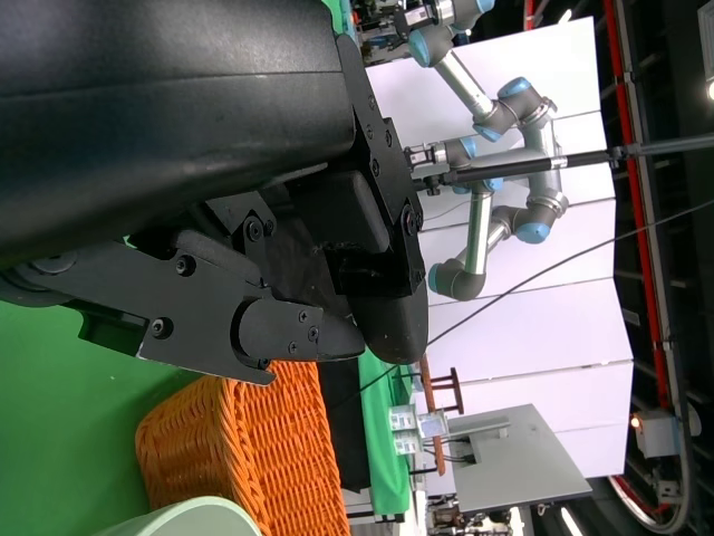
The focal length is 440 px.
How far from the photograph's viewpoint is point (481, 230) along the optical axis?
1.474 meters

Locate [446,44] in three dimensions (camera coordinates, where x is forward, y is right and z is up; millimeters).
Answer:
(1451, 277, 754)

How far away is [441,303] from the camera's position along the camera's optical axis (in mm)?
2198

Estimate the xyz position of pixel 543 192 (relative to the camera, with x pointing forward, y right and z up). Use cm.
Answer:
(168.9, 69.9, 29.8)

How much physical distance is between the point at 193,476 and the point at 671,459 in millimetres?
5896

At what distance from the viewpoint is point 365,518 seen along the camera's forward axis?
0.940 m

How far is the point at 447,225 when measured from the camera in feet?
6.743

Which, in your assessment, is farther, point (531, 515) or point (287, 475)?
point (531, 515)

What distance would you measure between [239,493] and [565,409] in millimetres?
2324

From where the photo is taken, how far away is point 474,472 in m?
1.356

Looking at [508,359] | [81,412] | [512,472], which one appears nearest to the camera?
[81,412]

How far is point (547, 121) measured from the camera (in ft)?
5.418

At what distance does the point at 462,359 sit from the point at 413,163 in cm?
111.8

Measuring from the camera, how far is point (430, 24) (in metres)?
1.061

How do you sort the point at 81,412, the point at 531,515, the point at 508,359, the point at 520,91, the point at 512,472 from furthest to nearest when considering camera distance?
the point at 531,515, the point at 508,359, the point at 520,91, the point at 512,472, the point at 81,412

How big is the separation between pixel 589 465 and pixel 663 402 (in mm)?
2663

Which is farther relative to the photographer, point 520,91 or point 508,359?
point 508,359

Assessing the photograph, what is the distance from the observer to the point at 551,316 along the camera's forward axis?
7.034 feet

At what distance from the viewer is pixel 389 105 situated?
2.028 m

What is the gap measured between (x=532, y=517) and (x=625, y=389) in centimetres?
413.6

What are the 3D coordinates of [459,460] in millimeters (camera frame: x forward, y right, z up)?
(1432, 313, -631)

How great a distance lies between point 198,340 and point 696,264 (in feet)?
15.984

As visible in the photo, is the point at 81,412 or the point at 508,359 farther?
the point at 508,359
